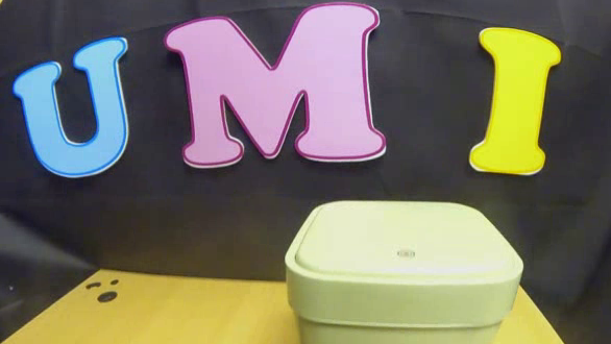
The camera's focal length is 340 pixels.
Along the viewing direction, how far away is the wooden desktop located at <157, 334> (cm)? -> Its depth is about 52.7 cm.
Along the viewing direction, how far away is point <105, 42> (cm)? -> Its depth is about 49.8 cm.
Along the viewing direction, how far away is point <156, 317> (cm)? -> Its depth is about 58.3 cm.
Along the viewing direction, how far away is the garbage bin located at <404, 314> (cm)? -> Its depth is about 21.5 cm.
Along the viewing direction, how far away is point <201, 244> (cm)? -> Its depth is about 66.9 cm.
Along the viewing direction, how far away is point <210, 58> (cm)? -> Its depth is about 51.1 cm.
